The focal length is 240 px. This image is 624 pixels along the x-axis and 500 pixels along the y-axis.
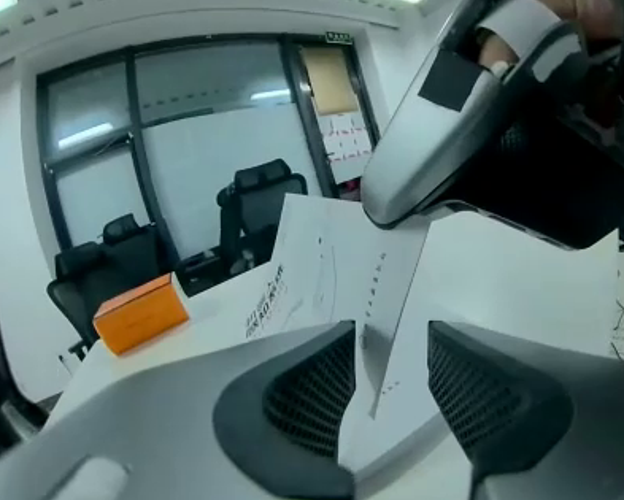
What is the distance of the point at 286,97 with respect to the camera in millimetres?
2353

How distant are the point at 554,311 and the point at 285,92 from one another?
2865 mm

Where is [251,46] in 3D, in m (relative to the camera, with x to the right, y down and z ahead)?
(-0.812, -2.104, 2.109)

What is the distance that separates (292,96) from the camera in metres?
2.369

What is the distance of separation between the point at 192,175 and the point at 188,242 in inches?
23.40

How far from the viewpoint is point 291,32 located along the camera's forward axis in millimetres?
2125

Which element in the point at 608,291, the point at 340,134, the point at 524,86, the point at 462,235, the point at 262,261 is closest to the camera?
the point at 524,86

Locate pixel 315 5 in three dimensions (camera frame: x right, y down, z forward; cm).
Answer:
(-18.7, -253.3, 180.6)

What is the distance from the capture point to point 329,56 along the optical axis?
2372mm

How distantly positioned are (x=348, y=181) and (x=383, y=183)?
108.36 inches

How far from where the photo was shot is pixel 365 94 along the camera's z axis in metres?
2.593

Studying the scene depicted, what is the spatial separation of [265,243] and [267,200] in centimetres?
27.3

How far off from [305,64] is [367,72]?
787mm

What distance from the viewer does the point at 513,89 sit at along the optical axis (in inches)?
2.40

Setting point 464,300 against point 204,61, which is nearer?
point 464,300

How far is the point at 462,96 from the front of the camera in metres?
0.071

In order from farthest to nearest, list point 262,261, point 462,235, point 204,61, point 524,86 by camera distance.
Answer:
point 204,61 → point 262,261 → point 462,235 → point 524,86

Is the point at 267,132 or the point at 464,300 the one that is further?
the point at 267,132

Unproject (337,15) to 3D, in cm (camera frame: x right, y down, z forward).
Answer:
(7.2, -255.8, 190.8)

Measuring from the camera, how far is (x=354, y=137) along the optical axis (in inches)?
104.99

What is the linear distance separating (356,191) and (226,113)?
5.372 feet

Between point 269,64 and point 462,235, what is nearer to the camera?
point 462,235

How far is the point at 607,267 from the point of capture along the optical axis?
4.63 inches
